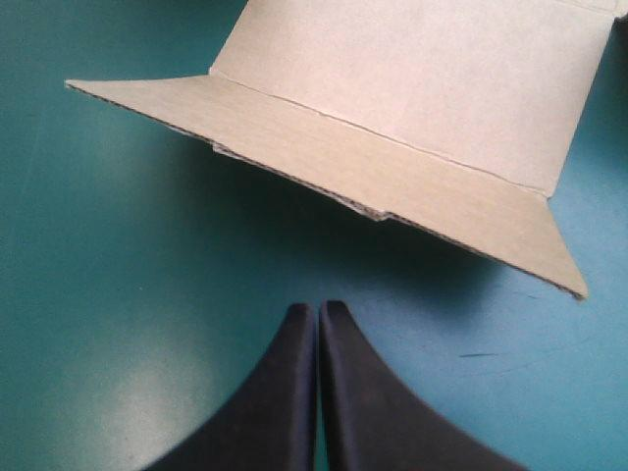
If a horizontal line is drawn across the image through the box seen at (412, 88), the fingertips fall below it.
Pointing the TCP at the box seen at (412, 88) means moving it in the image up.
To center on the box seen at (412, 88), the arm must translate right.
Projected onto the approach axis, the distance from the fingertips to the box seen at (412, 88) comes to 0.145 m.
